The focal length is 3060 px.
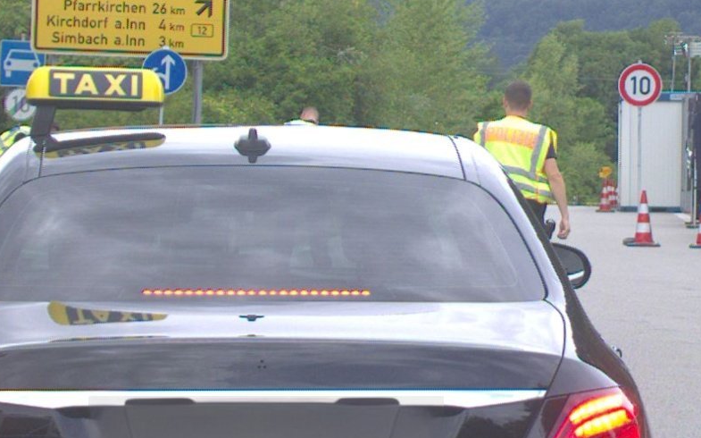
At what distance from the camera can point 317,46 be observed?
61.0 m

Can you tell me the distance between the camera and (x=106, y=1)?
51821mm

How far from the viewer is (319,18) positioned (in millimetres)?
61840

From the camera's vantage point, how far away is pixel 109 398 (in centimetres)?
609

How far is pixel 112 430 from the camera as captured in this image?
6148 mm

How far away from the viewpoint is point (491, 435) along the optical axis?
6124 mm

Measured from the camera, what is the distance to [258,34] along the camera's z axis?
51685mm

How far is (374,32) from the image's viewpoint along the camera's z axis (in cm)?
6342

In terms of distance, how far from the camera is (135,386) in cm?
609
